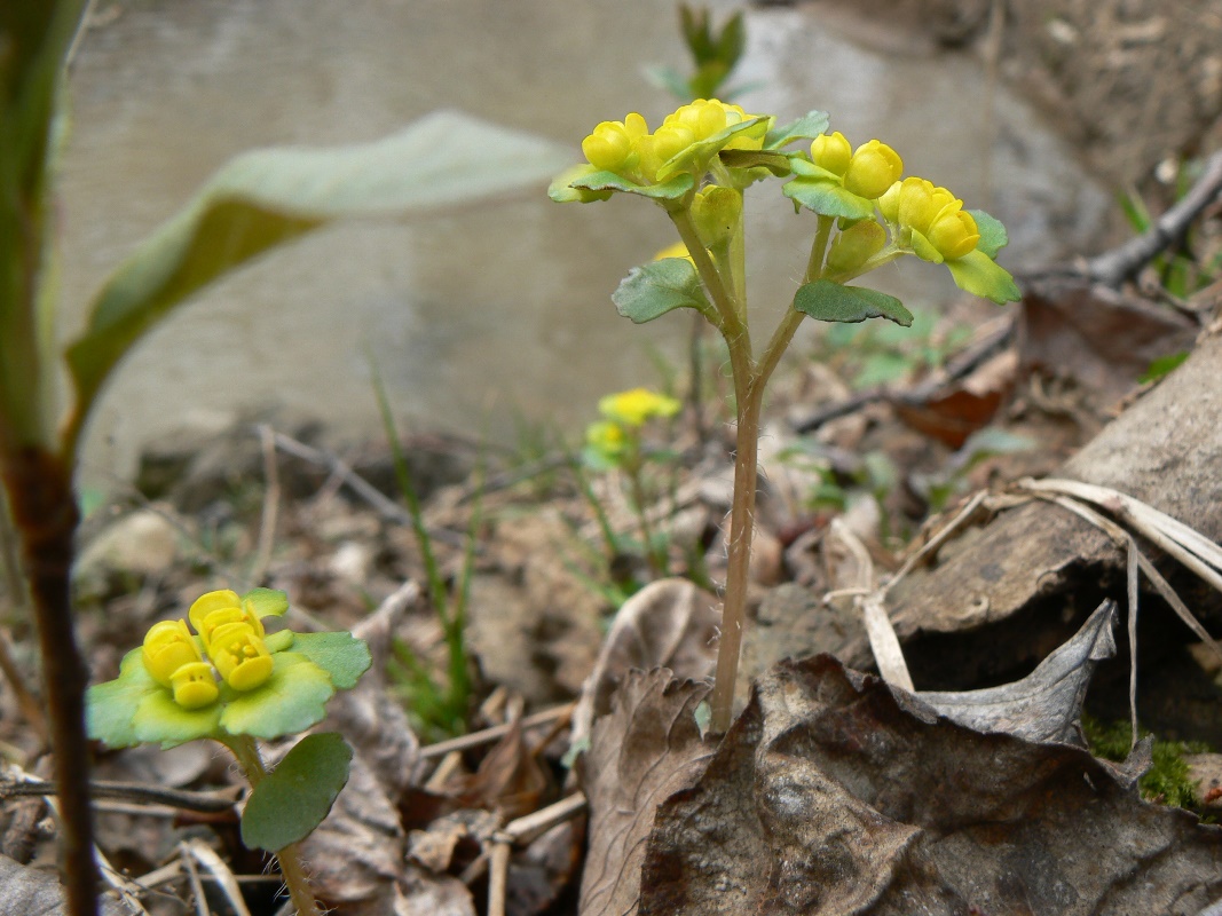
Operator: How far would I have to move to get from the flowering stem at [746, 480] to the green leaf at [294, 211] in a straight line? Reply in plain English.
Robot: Straight-line distance, the flowering stem at [746, 480] to the green leaf at [294, 211]: 8.0cm.
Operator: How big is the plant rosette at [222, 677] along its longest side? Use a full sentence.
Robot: Tip to tip, the plant rosette at [222, 677] measures about 3.5cm.
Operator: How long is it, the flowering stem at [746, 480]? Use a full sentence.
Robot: The true length of the flowering stem at [746, 480], not its pixel size, is 7.4cm.
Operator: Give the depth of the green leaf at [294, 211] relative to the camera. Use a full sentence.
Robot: The camera is separated from the green leaf at [294, 211] by 11.6cm.
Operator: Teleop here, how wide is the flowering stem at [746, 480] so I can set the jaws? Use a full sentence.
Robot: The span of the flowering stem at [746, 480] from edge to edge is 0.3cm.
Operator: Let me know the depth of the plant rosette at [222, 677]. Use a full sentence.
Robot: The estimated depth of the plant rosette at [222, 677] from the camera is 15.6cm.
